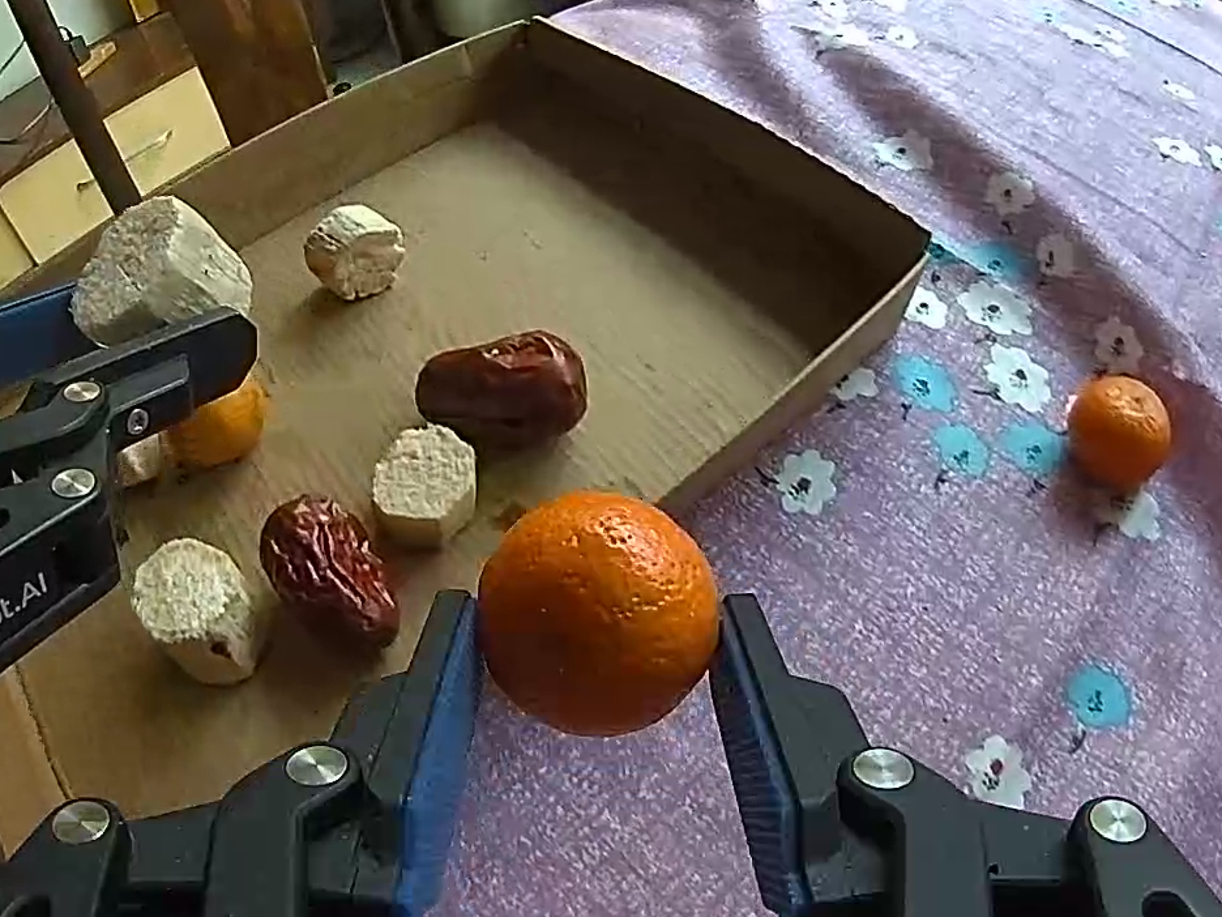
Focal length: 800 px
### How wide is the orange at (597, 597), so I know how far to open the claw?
33 mm.

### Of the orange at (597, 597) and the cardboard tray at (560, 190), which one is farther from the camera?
The cardboard tray.

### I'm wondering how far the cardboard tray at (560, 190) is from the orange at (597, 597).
225 mm.

